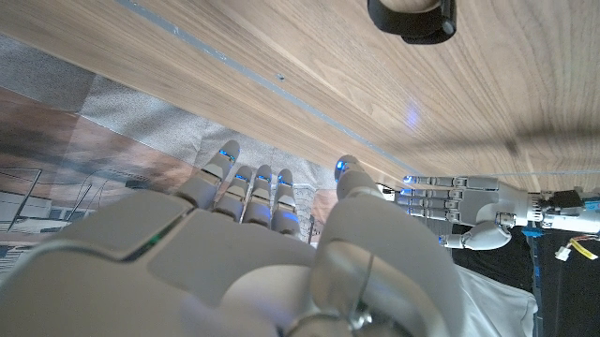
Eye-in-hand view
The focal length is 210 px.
Looking through the camera, the spot at pixel (408,12) is about 0.196m away.
Relative to the camera, the spot at pixel (77,157) sits at a depth of 0.388m.
Relative to the camera, the spot at pixel (352,133) is deeper than the spot at pixel (306,106) by 0.078m.
The distance from the camera to the spot at pixel (193,125) is 0.526m.
The camera sees the spot at pixel (86,124) at a depth of 0.397m.
